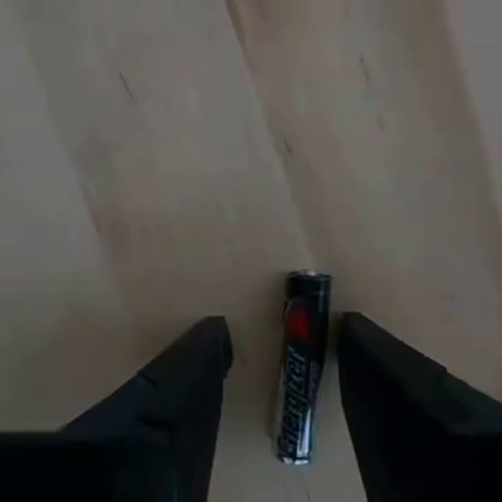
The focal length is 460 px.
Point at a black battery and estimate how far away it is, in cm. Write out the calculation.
Position in the image: (303, 366)
Edges: (297, 464), (309, 270)
Span in the image = √((309 - 297)² + (464 - 270)²) = 194 px
Physical span ≈ 4.0 cm
Depth = focal length × physical span / span in the image = 460 × 4.0 / 194 = 9.5 cm
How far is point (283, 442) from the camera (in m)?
0.093
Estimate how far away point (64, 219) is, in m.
0.090
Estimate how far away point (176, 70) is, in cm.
8.9
